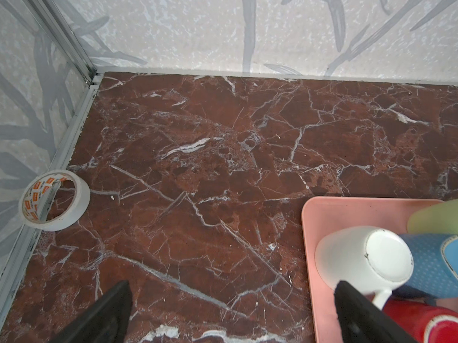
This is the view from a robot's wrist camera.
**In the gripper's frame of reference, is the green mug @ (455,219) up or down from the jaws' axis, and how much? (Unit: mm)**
79 millimetres down

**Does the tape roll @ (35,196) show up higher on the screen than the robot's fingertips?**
Yes

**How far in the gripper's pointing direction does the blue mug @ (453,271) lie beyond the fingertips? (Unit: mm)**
86 millimetres

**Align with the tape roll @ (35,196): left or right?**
Left

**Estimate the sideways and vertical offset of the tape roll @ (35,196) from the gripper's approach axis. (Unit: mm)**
326 millimetres left, then 85 millimetres down

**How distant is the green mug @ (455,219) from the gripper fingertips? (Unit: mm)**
347 millimetres

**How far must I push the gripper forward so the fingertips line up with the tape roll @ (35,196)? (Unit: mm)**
228 millimetres

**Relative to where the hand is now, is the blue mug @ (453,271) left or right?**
Right

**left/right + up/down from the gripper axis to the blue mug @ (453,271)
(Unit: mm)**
234 millimetres right, then 91 millimetres down

